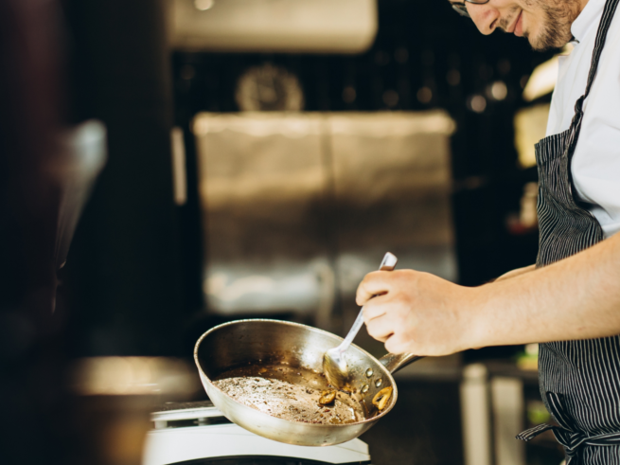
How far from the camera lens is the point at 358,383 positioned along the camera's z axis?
3.75 feet

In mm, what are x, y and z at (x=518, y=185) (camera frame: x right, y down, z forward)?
(1367, -310, 4484)

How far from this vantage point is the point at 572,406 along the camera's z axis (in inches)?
40.5

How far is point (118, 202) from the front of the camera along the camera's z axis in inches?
91.8

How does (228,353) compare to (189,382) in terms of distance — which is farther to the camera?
(228,353)

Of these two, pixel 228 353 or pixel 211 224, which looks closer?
pixel 228 353

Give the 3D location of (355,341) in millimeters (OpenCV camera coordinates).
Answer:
(281, 666, 4272)

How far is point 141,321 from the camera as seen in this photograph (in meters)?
2.12

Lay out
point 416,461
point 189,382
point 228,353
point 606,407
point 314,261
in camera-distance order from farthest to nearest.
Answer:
point 314,261 → point 416,461 → point 228,353 → point 606,407 → point 189,382

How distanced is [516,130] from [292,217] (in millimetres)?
1489

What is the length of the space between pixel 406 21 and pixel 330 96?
751 millimetres

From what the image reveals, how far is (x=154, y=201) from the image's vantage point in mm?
2342

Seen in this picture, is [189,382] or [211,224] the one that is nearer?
[189,382]

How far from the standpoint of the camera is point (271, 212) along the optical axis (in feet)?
14.4

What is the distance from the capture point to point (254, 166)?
14.4 ft

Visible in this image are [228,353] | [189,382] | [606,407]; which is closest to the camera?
[189,382]

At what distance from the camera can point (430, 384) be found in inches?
150

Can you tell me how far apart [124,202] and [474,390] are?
2.27 meters

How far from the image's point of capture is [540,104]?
380 cm

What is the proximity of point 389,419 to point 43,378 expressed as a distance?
3.73 meters

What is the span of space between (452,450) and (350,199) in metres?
1.67

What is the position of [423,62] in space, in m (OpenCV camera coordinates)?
(0.78, -1.17, 4.72)

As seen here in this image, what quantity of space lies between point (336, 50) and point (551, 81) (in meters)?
1.18
